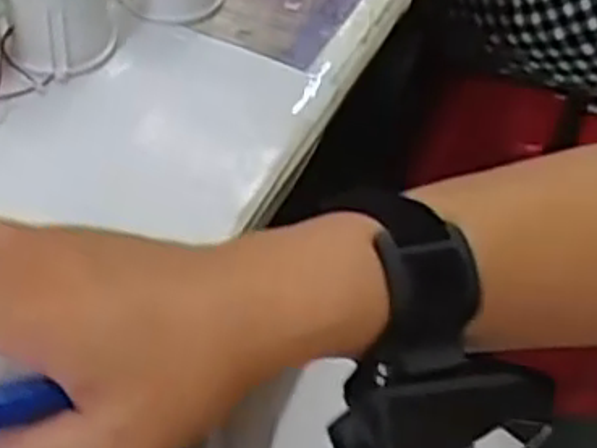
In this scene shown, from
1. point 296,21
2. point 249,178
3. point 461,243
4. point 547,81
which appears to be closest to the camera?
point 461,243

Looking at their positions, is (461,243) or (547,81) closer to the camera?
(461,243)

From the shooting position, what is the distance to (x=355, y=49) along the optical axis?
49.5 cm

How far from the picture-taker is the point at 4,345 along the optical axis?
275 mm

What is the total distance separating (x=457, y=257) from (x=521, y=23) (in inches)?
22.73

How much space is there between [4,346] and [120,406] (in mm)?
40

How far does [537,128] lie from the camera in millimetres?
950

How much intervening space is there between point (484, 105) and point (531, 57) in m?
0.085

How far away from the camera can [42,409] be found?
280mm

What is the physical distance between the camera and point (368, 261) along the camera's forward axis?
0.309 metres

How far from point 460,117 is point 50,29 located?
586 millimetres

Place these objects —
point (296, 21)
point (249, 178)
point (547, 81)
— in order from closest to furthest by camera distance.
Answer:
point (249, 178) → point (296, 21) → point (547, 81)

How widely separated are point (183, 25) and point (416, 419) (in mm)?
265

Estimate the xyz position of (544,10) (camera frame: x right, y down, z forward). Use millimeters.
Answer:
(217, -191, 819)

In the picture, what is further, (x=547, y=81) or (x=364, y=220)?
(x=547, y=81)

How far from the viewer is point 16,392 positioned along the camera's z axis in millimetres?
275

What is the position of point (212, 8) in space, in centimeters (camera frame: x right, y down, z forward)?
(-4.7, -11.9, 49.4)

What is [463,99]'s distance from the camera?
0.925 m

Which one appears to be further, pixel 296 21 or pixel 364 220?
pixel 296 21

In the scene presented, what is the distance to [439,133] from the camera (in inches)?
37.63

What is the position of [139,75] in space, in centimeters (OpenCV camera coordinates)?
(-8.2, -7.7, 46.2)

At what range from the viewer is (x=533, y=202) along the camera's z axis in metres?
0.349

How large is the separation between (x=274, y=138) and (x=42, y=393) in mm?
206
